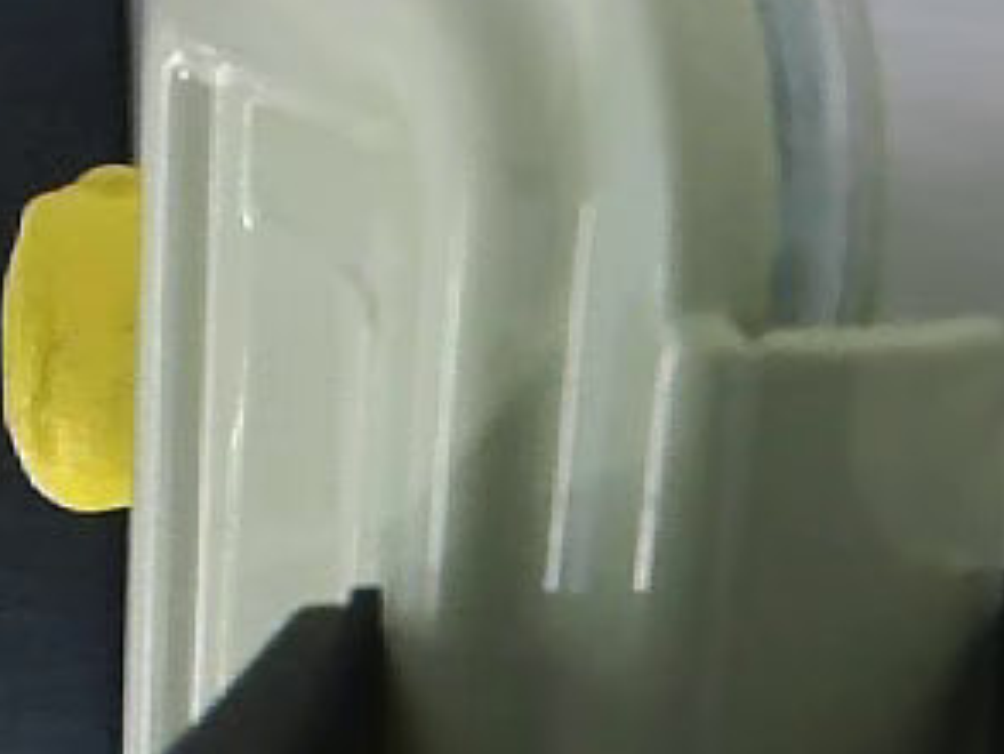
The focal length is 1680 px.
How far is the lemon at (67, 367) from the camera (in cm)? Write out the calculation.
Real span ≈ 6.3 cm
Edge pixels: (63, 504), (74, 182)
Span in the image = √((74 − 63)² + (504 − 182)²) = 322 px
Depth = focal length × real span ÷ span in the image = 1680 × 6.3 ÷ 322 = 32.9 cm
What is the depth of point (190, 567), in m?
0.15
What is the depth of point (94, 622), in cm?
40.1
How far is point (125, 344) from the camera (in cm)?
32.0
